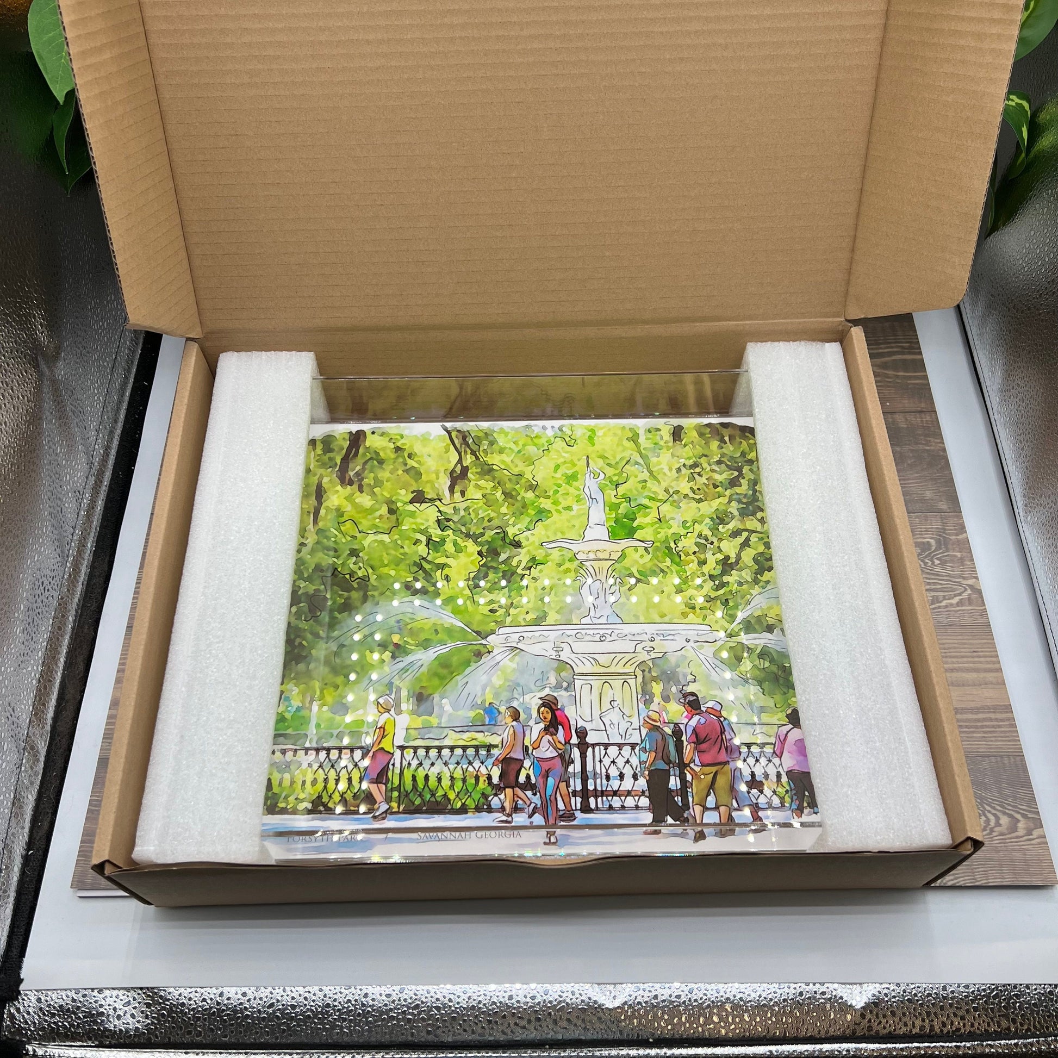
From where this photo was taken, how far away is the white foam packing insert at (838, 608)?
56.5 cm
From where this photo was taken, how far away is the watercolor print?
56.5 cm
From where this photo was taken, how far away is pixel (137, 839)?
52.2 cm
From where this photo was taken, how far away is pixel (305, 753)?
54.4 cm
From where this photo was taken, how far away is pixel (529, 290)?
60.8 cm
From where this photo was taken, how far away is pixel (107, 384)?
64.6 cm
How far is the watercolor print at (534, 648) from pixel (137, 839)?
16.9 cm
